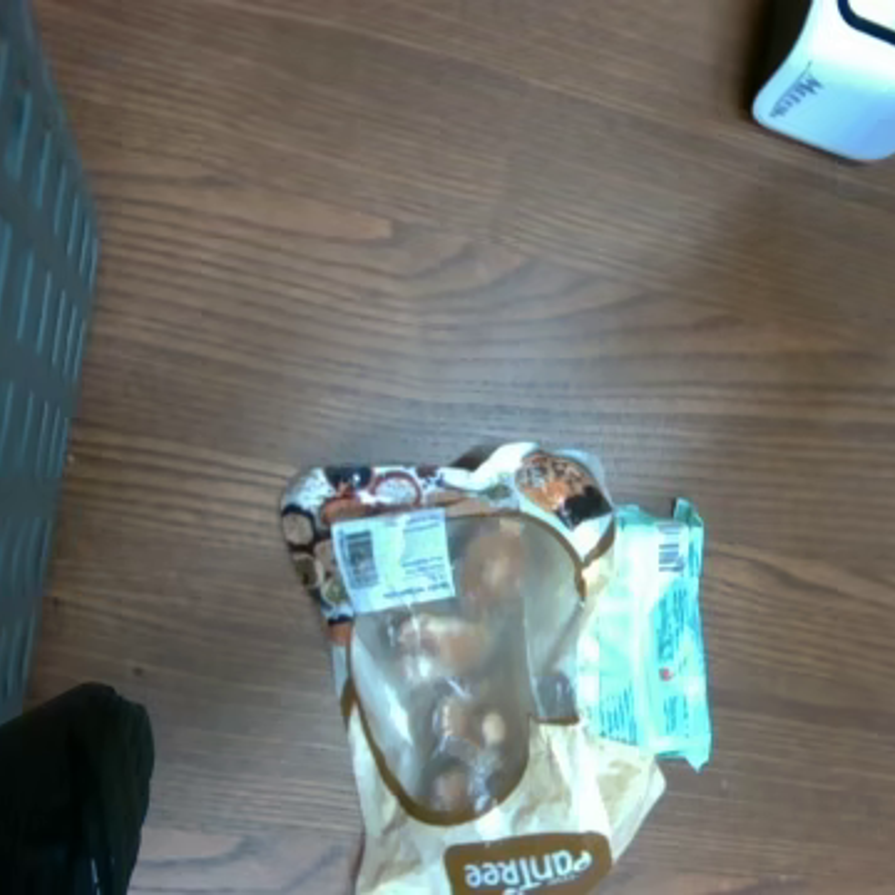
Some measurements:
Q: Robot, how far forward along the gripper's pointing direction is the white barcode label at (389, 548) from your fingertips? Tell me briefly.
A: Around 0.218 meters forward.
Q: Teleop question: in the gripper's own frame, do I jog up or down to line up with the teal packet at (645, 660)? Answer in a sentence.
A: In gripper coordinates, the vertical direction toward the teal packet at (645, 660) is down.
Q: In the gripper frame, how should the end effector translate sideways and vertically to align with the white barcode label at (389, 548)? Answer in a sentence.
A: The in-plane displacement from the gripper axis to the white barcode label at (389, 548) amounts to 0.057 meters to the left and 0.115 meters down.
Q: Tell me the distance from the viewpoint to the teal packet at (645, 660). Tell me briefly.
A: Close to 0.374 meters.
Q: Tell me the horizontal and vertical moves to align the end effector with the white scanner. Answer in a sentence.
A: The offset is 0.164 meters to the right and 0.061 meters up.
